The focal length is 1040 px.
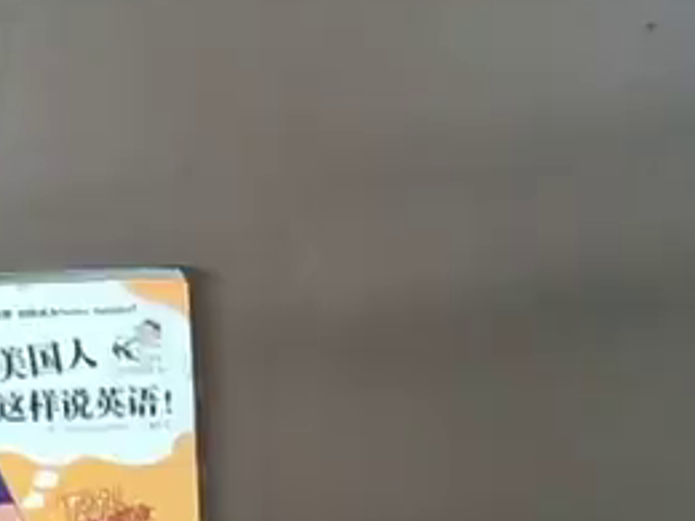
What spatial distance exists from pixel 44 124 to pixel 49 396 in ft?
0.465

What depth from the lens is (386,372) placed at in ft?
1.844

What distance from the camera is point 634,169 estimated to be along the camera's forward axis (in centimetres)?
56.7

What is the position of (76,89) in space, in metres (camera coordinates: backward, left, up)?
(-0.524, 0.140, 0.089)

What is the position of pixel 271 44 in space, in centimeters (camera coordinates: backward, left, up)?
(-53.5, 4.0, 11.1)

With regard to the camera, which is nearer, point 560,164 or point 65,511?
point 65,511

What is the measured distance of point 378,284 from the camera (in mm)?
556

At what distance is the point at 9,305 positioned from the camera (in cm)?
50.5

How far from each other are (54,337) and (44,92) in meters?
0.128

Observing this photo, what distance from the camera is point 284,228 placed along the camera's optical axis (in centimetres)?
54.6

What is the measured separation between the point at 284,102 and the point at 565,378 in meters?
0.207

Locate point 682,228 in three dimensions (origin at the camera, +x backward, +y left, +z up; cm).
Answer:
(-57.4, -16.9, 1.6)

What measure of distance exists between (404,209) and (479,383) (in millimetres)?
101

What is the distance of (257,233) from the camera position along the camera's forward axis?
1.787 ft

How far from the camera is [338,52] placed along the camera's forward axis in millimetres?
539

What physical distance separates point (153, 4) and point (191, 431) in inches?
8.67

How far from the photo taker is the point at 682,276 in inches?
22.74

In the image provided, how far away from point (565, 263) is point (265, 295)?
0.156 meters

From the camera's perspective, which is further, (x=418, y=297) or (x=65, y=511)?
(x=418, y=297)

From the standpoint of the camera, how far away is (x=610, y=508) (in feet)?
1.929
